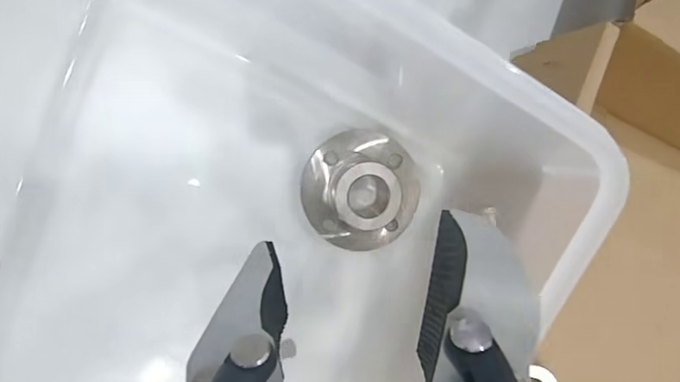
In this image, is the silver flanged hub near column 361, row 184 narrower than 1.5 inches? no
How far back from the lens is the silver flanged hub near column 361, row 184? approx. 20.7 centimeters
